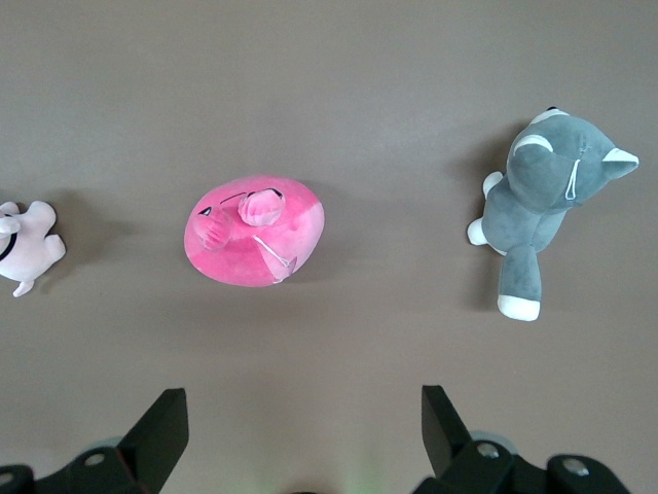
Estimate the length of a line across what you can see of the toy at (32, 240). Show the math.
Actual span: about 13.4 cm
Endpoints: (32, 203), (32, 287)
Apparent span = 287 - 203 = 84 px
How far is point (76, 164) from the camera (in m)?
0.611
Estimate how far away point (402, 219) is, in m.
0.610
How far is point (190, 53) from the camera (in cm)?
57.8
